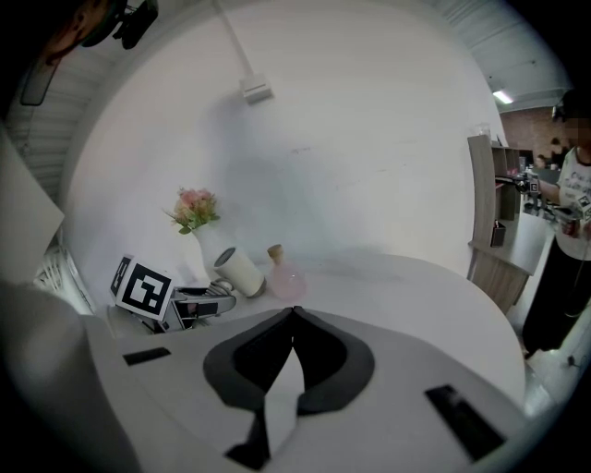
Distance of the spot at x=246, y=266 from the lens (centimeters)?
~27.8 centimeters.
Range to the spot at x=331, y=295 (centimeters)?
~25.1 centimeters.
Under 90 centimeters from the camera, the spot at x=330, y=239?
Yes.
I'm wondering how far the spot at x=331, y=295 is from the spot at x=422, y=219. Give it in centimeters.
~53.3 centimeters.
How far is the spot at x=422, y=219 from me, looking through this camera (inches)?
~18.0 inches.
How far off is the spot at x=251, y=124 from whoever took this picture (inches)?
~14.5 inches.
